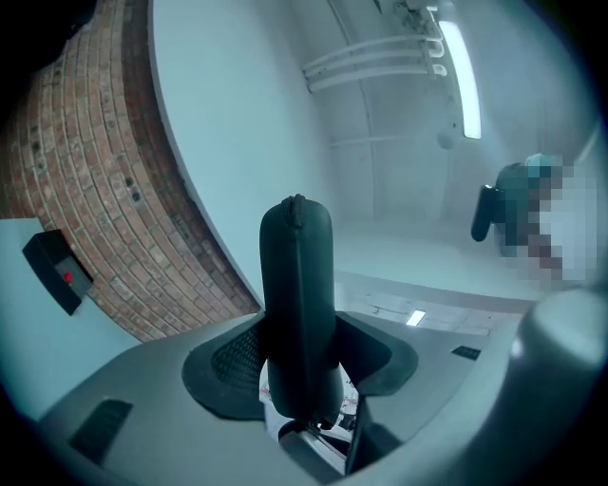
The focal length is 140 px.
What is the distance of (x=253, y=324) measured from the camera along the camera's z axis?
8.5 cm

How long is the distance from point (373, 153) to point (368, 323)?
2.10 meters

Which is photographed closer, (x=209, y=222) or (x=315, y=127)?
(x=209, y=222)

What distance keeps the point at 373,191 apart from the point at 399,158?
1.840 ft

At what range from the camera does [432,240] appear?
1384 millimetres

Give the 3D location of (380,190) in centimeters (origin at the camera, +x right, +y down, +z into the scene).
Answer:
(111.0, -73.9, 181.5)

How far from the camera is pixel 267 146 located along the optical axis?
878mm

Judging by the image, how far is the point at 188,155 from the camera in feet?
1.61

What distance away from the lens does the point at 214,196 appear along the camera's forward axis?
633 mm

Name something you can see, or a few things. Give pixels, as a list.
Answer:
- glasses case (296, 295)
- ceiling (380, 115)

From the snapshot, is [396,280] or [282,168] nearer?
[282,168]

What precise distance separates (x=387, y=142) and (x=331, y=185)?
0.91 meters

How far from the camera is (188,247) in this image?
0.63m

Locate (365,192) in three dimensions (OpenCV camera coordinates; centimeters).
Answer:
(92.8, -73.8, 193.8)

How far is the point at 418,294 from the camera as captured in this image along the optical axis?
1.11 m

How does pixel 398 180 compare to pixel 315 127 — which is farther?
pixel 398 180

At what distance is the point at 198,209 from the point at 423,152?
88.33 inches

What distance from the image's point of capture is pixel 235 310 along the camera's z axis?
2.975 feet
